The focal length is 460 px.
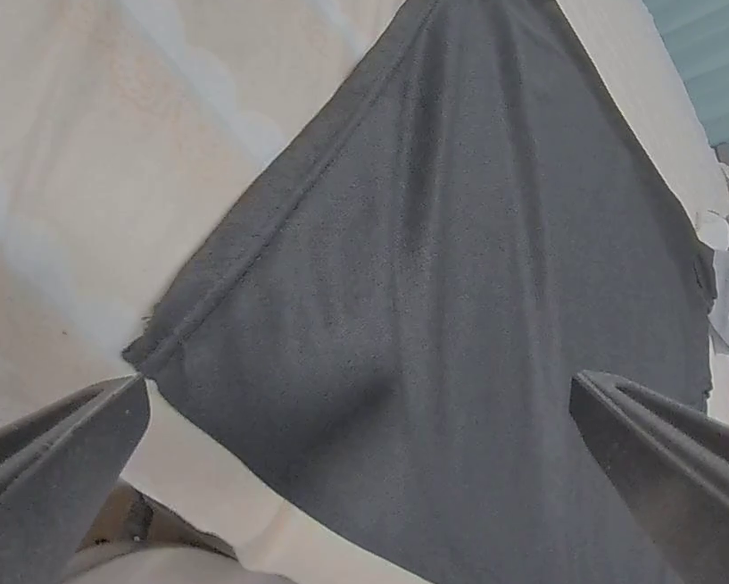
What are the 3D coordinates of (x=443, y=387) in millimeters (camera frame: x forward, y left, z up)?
(184, -30, -38)

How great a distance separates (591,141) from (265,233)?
0.315 metres

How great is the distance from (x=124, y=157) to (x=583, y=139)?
334mm

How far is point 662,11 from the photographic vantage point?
1.233 metres

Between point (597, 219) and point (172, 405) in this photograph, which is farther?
point (597, 219)

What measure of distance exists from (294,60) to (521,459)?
0.669ft

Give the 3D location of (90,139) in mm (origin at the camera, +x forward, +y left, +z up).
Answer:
(112, 77, 38)

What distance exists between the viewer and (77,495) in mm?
75

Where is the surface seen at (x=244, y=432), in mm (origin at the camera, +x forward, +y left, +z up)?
(135, 34, -42)

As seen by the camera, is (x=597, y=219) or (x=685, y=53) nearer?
(x=597, y=219)

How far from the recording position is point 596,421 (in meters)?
0.090

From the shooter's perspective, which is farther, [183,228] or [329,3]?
[329,3]

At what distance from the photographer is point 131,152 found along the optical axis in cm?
12.0

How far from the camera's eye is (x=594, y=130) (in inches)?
14.10

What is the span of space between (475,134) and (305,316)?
0.457ft

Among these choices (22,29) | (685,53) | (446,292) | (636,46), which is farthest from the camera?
(685,53)

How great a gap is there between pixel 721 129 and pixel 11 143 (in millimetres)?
2150

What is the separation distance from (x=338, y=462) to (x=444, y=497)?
55mm

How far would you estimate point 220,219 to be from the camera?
0.137 metres

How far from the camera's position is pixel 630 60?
595mm

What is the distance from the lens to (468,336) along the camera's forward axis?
0.655ft

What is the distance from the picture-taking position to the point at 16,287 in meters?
0.109

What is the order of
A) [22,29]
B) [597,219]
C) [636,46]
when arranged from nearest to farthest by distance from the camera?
[22,29] → [597,219] → [636,46]
